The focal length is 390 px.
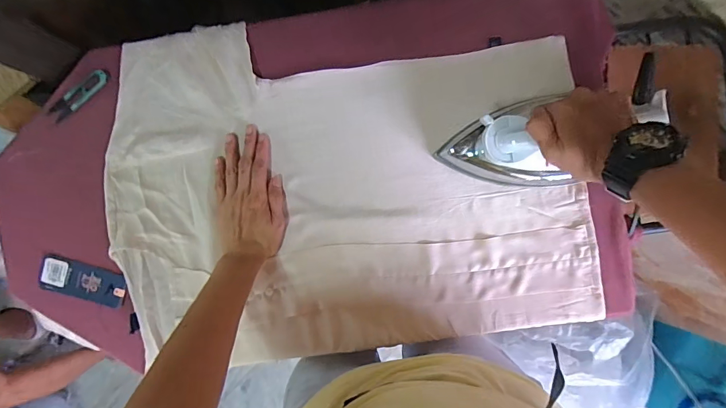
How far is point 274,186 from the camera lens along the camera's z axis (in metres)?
0.517

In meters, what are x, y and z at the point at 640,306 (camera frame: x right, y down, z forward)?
(0.649, 0.241, 0.903)

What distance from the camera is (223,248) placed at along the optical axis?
1.665 ft

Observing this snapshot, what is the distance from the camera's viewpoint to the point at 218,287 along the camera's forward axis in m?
0.429

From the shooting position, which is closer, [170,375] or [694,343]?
[170,375]

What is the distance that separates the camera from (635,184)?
13.15 inches

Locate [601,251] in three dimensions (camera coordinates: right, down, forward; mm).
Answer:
(316, 63, 512)

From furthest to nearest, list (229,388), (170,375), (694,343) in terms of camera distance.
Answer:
(229,388) → (694,343) → (170,375)

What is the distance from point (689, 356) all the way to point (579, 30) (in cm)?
96.0

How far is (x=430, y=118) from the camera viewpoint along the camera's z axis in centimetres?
50.5

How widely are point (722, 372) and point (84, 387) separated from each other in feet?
6.279

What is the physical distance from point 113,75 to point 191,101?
0.378 feet

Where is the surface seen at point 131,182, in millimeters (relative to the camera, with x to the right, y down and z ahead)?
(-314, -29, 523)

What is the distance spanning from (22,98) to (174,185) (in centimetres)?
70.9

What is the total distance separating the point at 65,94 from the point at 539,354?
3.413 feet

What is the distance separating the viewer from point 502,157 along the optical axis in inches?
16.24

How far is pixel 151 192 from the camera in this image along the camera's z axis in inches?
20.72

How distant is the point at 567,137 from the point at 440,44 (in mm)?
241

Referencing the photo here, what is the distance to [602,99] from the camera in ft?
1.241

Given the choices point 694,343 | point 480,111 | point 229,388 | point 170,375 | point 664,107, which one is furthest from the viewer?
point 229,388

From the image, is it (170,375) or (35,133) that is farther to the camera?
(35,133)

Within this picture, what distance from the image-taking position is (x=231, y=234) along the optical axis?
1.644 ft
